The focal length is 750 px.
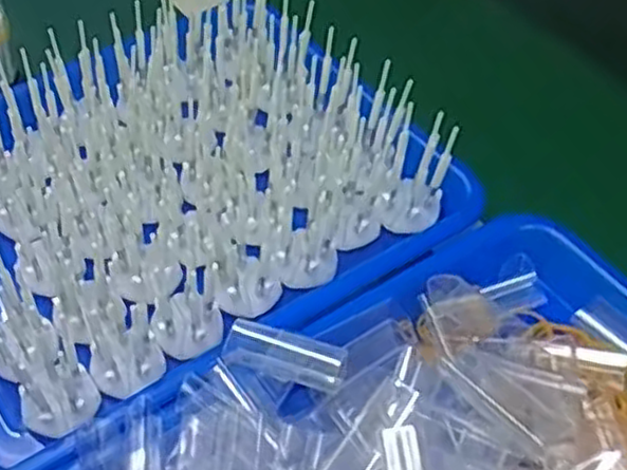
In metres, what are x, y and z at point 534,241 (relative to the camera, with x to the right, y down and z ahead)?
(0.114, 0.005, 0.434)

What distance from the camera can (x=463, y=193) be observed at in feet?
1.502

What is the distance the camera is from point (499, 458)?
1.094 feet

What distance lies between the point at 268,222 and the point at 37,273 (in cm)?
13.4

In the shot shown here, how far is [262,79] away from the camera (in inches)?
19.65

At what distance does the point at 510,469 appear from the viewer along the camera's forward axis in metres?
0.333

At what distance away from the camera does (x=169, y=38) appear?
1.599ft

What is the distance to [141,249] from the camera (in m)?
0.410

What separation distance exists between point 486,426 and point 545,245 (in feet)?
0.422

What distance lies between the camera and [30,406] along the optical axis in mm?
345

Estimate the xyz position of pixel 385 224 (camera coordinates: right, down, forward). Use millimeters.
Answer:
(39, -5, 461)

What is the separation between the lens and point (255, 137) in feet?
1.594

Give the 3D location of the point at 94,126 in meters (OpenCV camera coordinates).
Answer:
(-0.133, -0.065, 0.438)

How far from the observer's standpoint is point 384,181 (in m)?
0.452
